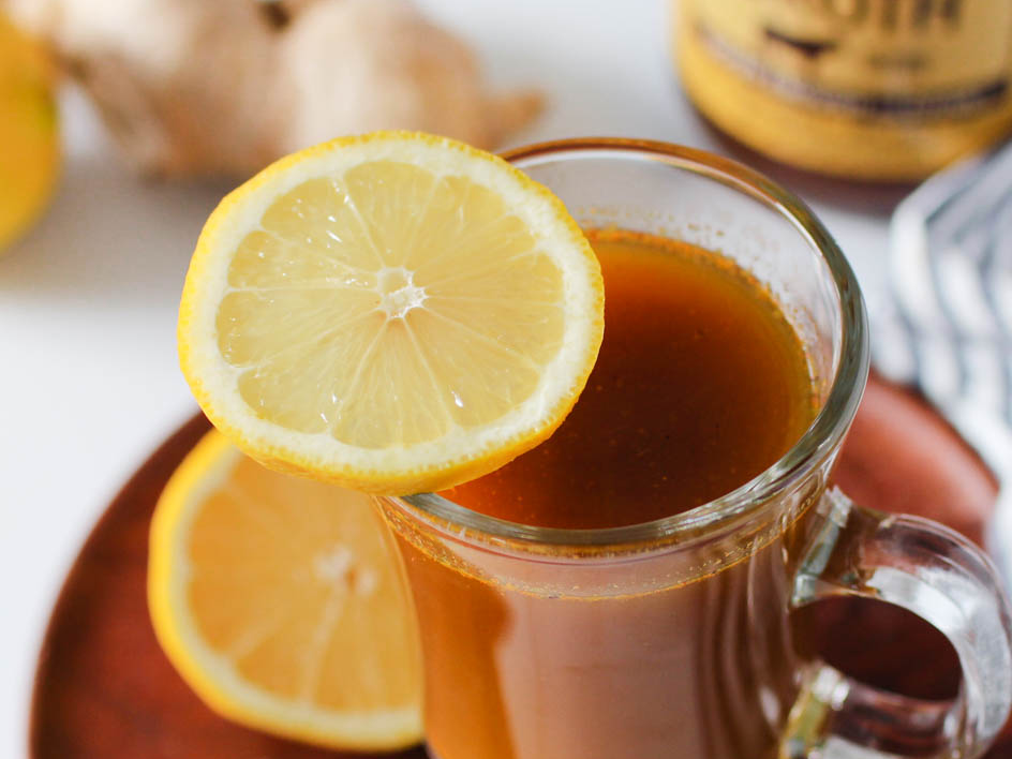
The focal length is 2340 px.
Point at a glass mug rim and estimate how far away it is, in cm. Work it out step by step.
Pixel: (776, 471)
Endpoints: (592, 547), (797, 199)
Size in pixels = √((797 − 592)² + (547 − 199)²) = 404 px
Physical size ≈ 5.8 cm
Depth = focal length × physical size ÷ size in pixels = 2340 × 5.8 ÷ 404 = 33.6 cm
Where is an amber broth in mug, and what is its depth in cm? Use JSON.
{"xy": [645, 652], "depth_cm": 35.6}
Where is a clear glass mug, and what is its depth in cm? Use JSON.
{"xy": [676, 668], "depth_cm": 36.3}
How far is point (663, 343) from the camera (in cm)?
37.5
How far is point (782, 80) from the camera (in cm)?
51.4
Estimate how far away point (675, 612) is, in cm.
34.9
